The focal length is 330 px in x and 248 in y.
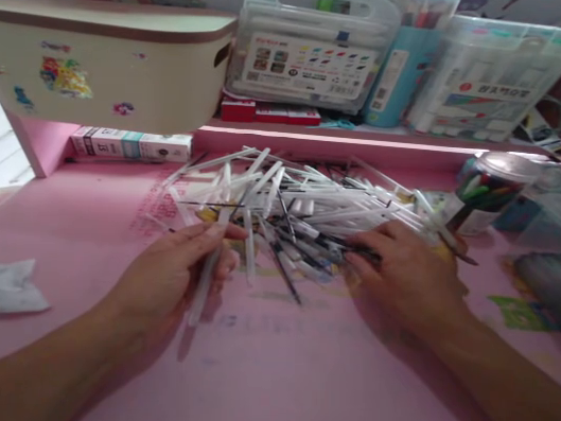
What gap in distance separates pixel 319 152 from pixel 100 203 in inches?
13.79

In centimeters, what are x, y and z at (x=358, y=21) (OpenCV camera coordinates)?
(8.2, -25.0, 28.5)

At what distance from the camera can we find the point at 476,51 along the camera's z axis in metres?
0.28

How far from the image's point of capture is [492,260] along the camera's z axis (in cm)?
44.6

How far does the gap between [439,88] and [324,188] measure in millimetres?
211

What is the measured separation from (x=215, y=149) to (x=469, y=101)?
369 millimetres

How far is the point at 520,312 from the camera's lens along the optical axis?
40.0cm

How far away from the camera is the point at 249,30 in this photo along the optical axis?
29.0 centimetres

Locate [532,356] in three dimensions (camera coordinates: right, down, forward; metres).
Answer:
(0.219, 0.160, 0.366)

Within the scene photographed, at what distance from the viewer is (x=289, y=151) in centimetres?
54.9

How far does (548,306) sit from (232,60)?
1.557 ft

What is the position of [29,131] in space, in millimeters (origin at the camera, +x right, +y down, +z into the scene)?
(-320, -128, 377)

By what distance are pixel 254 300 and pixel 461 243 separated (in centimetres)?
27.7

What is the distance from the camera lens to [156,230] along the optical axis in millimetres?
403

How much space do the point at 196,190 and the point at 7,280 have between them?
23.0 cm

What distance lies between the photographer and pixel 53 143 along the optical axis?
1.411ft

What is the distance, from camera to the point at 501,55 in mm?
285

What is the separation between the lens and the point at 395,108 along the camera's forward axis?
0.38 meters
